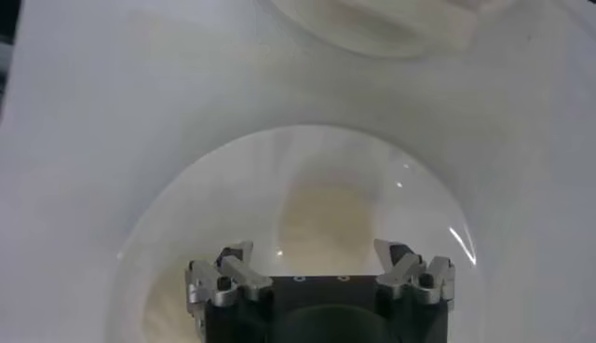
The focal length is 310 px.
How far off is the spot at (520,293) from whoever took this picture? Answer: 302 millimeters from the camera.
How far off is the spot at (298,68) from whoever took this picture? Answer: 262 millimeters from the camera.
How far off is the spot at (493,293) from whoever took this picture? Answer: 296 millimeters from the camera.
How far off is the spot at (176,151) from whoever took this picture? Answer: 247 millimeters from the camera.
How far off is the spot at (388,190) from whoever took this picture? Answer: 268 millimeters from the camera.
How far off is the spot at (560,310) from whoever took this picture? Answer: 311 millimeters from the camera.
